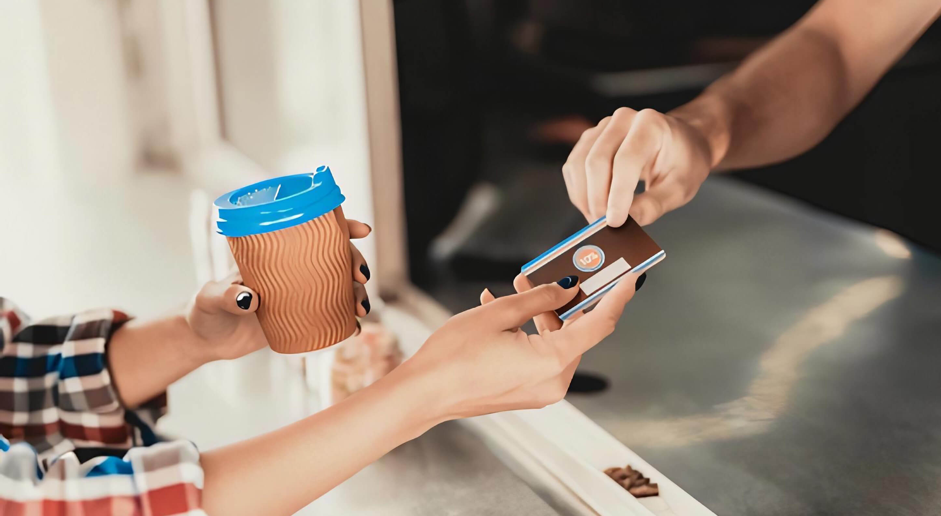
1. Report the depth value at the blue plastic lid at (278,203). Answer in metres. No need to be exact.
0.81 m
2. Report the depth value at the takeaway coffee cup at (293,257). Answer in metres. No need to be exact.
0.84 m
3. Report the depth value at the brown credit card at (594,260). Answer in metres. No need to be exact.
0.86 m
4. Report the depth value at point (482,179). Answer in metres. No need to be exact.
1.15 m
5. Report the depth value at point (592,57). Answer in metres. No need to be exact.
0.95 m
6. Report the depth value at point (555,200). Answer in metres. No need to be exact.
1.04 m
